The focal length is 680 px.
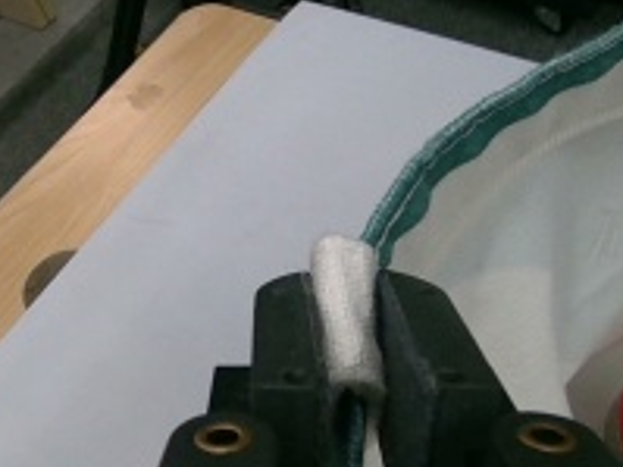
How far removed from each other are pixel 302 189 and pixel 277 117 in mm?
60

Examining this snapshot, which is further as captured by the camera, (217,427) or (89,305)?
(89,305)

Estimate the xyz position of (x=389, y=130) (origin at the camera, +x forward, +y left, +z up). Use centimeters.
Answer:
(40.4, -4.5, 5.9)

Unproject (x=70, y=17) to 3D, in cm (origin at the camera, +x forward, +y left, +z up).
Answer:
(155.7, 54.8, 48.8)

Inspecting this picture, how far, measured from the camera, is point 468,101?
411mm

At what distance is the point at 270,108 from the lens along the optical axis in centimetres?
42.8

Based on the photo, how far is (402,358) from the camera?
0.087m

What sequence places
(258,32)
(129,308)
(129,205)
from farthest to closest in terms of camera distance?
(258,32), (129,205), (129,308)

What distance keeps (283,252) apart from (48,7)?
139.7 centimetres

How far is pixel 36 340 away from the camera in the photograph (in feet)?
1.147

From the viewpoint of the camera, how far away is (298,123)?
0.417m

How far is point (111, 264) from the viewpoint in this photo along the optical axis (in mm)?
373

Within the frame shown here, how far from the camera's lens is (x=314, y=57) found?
1.474 ft

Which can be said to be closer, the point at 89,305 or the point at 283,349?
the point at 283,349

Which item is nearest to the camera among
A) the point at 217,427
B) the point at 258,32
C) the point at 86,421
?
the point at 217,427

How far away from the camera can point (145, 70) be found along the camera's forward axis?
0.497 metres

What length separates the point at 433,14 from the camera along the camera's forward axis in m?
1.399

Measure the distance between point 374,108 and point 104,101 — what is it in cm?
19.5

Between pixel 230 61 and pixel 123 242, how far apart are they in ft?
0.570

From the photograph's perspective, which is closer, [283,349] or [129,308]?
[283,349]

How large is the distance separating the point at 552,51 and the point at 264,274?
111.1cm

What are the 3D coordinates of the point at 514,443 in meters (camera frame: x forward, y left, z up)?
(0.068, -0.020, -0.021)

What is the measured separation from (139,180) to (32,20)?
132.1 centimetres
